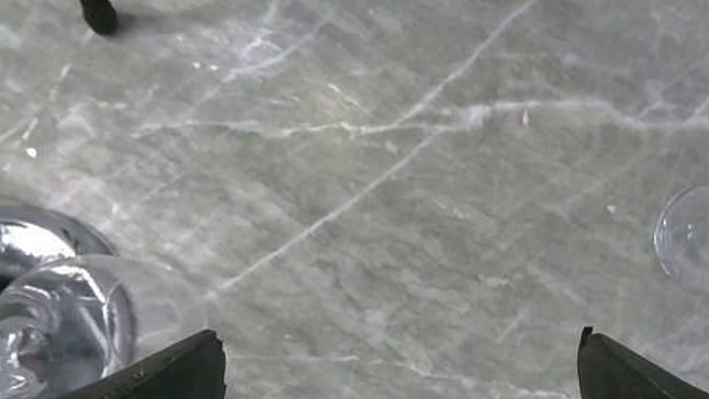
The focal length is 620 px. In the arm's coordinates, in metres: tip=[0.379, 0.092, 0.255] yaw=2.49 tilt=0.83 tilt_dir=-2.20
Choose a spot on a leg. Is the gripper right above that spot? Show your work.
Leg: at (99, 11)
Going straight down, the gripper lands at: (428, 283)
Gap right in the image: about -0.194 m
Gap up in the image: about 0.162 m
Image right, in the arm's axes = (cos(yaw), sin(yaw)) = (cos(2.49), sin(2.49)) = (-0.795, 0.606)
Image up, in the arm's axes = (-sin(yaw), cos(yaw)) = (-0.606, -0.795)
Move = gap right * image right + gap up * image up = -0.194 * (-0.795, 0.606) + 0.162 * (-0.606, -0.795) = (0.056, -0.246) m
Goal = tip + move = (0.379, 0.092) + (0.056, -0.246) = (0.435, -0.154) m
Length of the move = sqrt(0.056^2 + (-0.246)^2) = 0.252 m
Lined up (within 0.02 m)? 0.252 >= 0.02, so no
